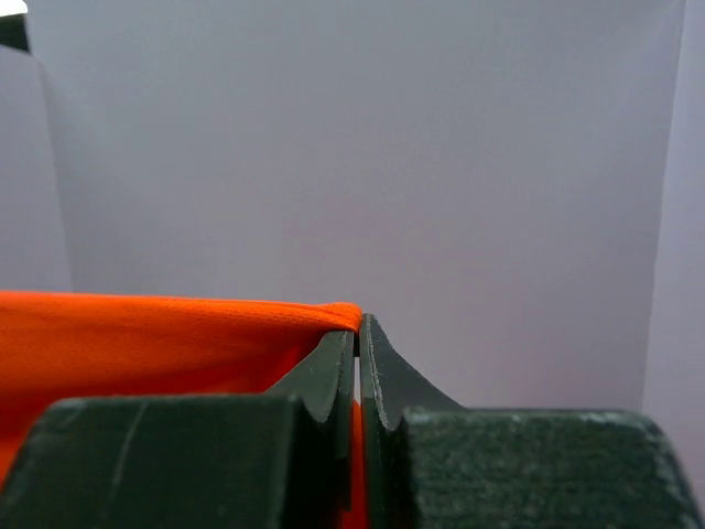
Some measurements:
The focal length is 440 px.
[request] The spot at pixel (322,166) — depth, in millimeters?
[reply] 786
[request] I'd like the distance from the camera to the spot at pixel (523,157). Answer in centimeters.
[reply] 70.0
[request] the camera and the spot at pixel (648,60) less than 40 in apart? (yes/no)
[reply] Yes.
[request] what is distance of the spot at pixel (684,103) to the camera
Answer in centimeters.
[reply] 62.2
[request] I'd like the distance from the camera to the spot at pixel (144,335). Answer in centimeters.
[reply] 14.2
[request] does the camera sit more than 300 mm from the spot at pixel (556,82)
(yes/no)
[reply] Yes.
